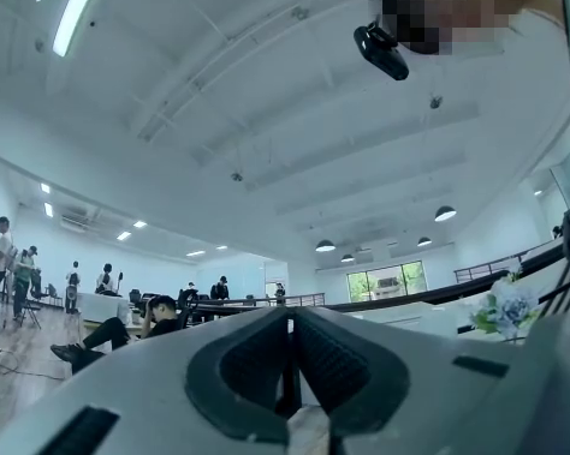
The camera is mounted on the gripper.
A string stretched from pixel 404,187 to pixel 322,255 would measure 3.38 m.
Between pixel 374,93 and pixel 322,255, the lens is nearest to pixel 374,93.
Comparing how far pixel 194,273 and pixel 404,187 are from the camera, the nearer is pixel 404,187.
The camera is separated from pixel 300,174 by 3.87 m.
